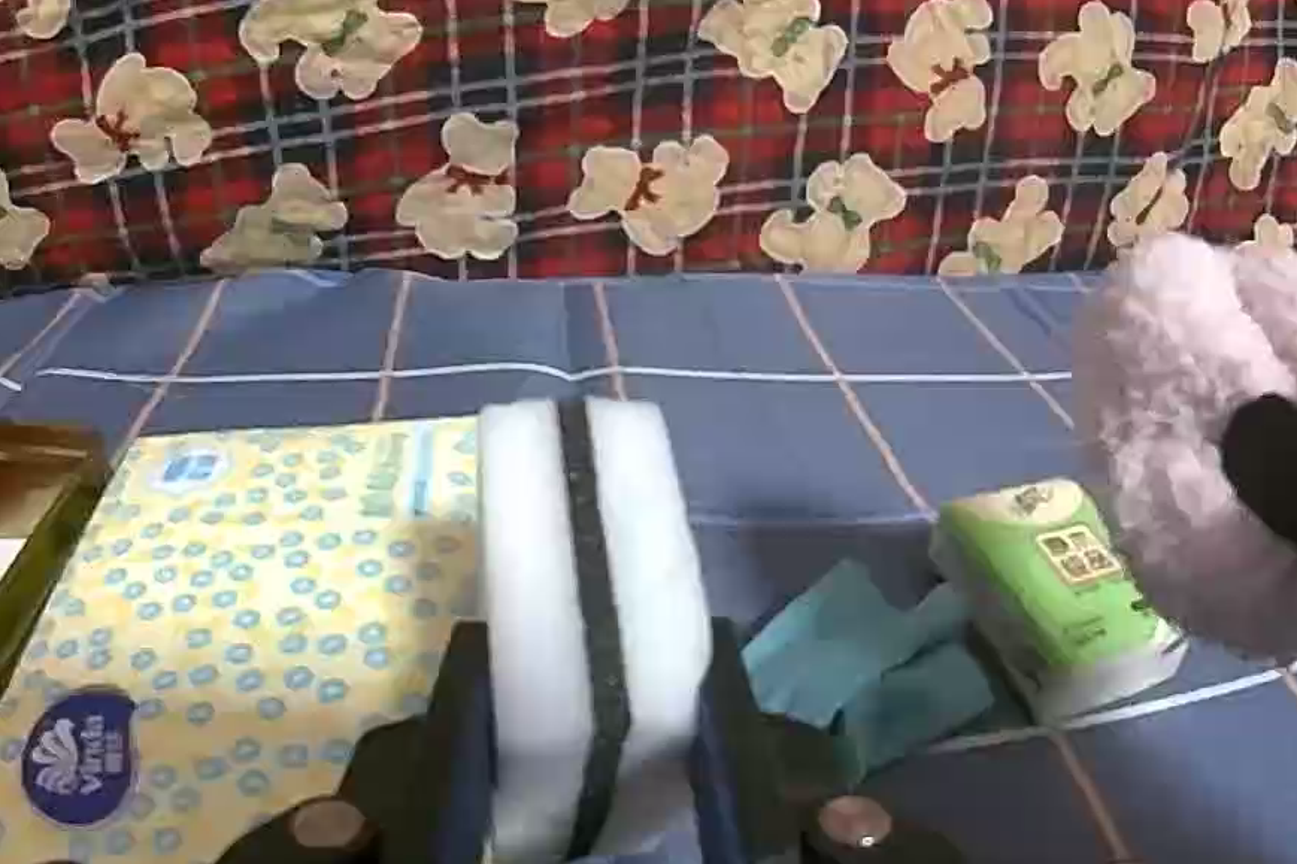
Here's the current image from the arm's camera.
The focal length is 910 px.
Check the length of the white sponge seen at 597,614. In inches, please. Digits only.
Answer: 2.5
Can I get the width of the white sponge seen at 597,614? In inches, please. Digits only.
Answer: 1.1
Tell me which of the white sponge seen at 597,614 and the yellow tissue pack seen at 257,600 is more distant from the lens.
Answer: yellow tissue pack
